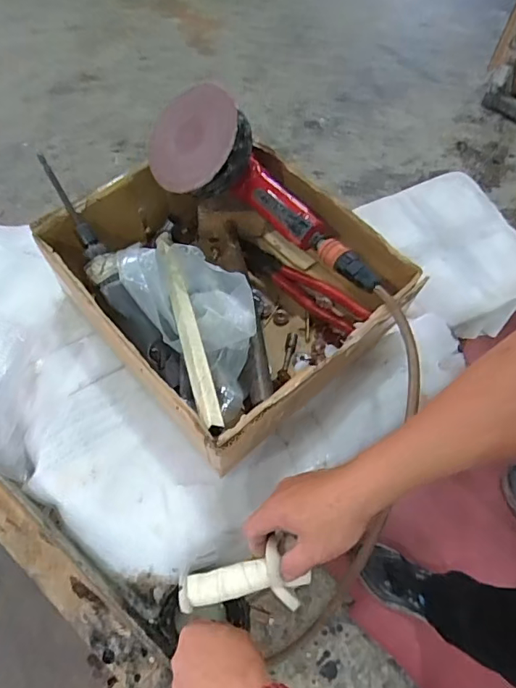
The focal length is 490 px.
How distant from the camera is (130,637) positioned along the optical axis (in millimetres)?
455

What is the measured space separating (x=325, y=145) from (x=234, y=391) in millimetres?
1461

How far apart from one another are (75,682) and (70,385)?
0.943 feet

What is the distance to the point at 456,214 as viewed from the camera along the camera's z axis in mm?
927

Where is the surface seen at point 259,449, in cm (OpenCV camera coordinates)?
(0.2, 11.5, 53.5)

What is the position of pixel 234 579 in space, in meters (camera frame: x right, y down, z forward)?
(-0.022, 0.218, 0.453)

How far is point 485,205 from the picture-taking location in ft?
3.04

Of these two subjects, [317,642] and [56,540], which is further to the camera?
[317,642]

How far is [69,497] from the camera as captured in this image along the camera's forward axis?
508 mm

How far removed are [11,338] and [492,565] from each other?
108.5 centimetres

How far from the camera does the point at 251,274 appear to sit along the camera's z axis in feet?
2.02

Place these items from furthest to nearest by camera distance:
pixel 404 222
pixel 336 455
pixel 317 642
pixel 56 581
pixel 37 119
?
pixel 37 119 → pixel 317 642 → pixel 404 222 → pixel 336 455 → pixel 56 581

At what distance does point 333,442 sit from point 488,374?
22.3 centimetres

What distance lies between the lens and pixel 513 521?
1123mm

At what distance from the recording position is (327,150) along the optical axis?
5.630 ft

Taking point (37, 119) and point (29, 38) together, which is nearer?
point (29, 38)

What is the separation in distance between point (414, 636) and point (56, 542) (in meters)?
0.88

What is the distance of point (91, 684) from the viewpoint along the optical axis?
436mm

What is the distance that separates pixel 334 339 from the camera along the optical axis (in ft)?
1.92

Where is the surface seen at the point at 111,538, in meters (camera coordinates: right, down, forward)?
(-0.150, 0.198, 0.499)

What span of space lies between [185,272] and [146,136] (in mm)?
1380

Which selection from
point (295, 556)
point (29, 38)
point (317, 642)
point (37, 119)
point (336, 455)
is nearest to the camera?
point (295, 556)
